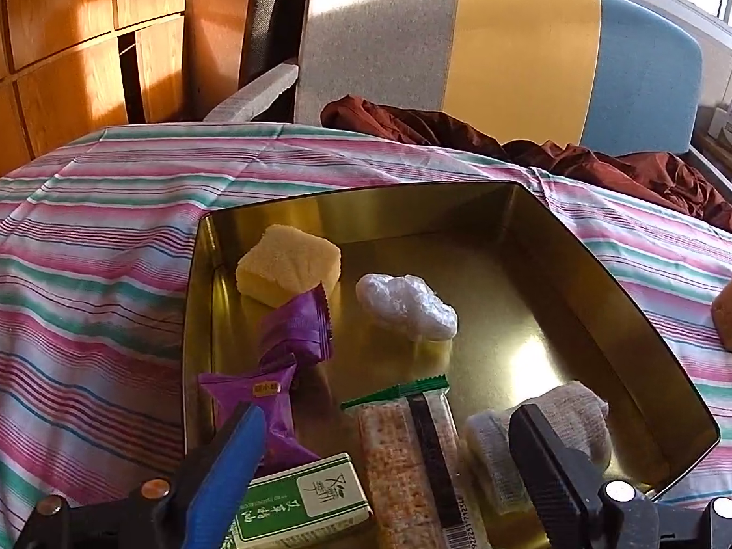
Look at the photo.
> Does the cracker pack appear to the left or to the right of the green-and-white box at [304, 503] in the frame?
right
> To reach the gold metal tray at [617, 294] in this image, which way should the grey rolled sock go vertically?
up
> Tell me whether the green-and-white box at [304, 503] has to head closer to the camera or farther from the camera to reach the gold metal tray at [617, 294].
farther
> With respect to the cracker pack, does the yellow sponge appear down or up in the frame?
up
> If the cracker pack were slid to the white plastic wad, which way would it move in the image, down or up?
up
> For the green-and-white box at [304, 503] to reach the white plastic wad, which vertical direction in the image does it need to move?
up
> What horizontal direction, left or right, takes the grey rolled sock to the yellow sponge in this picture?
left
